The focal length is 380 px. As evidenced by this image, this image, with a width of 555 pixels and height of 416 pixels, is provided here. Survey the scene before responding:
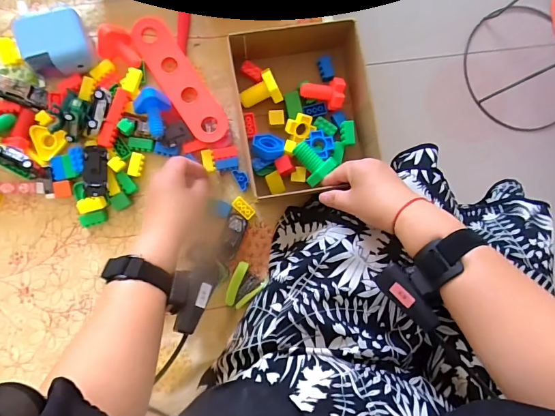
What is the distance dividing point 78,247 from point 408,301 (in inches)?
17.10

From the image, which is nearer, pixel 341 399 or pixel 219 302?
pixel 341 399

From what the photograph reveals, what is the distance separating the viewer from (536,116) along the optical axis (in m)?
1.027

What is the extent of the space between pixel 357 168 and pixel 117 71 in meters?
0.353

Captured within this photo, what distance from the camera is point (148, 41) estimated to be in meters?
0.526

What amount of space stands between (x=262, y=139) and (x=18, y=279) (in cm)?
38.1

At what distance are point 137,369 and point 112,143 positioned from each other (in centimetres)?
30.8

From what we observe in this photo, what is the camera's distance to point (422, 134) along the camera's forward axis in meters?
1.251

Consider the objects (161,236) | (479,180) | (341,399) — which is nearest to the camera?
(341,399)

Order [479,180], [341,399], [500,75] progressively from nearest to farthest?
[341,399], [500,75], [479,180]

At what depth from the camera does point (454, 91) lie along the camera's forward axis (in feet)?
3.708

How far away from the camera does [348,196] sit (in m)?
0.421

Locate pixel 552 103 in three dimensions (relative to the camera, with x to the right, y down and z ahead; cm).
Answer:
(71.9, -27.4, 99.1)

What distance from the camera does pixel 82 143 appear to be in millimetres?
515

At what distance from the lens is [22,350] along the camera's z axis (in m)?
0.503

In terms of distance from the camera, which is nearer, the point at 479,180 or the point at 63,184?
the point at 63,184

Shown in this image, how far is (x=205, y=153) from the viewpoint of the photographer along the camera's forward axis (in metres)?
0.530

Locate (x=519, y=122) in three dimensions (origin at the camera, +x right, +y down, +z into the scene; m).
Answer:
(0.675, -0.239, 1.058)

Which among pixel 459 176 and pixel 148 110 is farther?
pixel 459 176

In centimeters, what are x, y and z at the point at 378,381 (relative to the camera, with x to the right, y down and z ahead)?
(9.5, 16.3, 35.7)

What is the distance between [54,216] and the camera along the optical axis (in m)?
0.522

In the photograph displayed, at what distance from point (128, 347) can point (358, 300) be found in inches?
9.27

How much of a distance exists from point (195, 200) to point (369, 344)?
24.9cm
